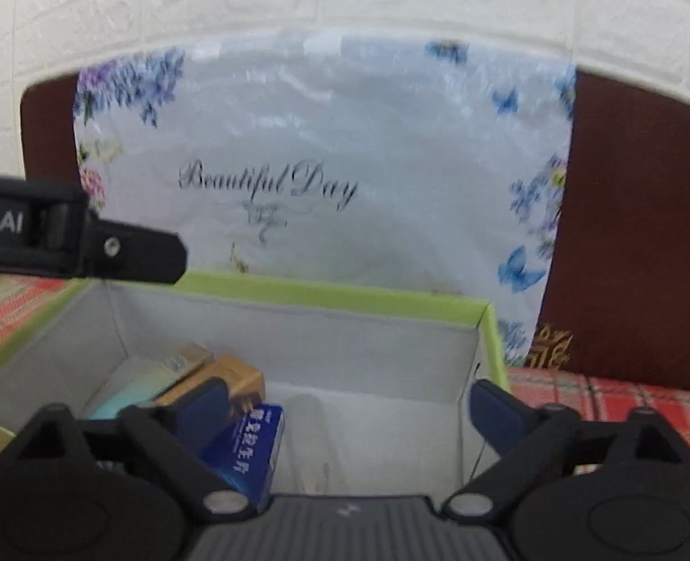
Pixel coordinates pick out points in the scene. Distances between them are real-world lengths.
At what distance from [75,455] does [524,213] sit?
296 millimetres

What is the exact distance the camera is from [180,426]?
0.096 m

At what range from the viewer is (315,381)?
285 millimetres

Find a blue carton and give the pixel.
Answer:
[252,451]

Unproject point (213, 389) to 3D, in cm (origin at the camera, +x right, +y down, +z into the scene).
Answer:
(-3.9, 3.2, 11.6)

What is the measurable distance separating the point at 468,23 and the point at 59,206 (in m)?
0.290

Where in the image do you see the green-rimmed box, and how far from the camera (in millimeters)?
(212, 290), 263 millimeters

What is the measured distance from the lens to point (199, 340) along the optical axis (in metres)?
0.282

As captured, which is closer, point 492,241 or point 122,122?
point 492,241

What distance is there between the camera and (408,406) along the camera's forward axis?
10.85 inches

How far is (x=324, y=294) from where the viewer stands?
0.822ft

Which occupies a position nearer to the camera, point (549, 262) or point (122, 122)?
point (549, 262)

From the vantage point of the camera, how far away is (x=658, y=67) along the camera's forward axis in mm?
218

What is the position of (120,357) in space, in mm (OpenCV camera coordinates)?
(-184, 63, 303)

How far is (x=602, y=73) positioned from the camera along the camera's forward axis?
0.226 meters

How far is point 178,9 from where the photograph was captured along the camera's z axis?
1.024ft

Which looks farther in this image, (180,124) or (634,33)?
(180,124)

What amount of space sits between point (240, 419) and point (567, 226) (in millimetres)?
261
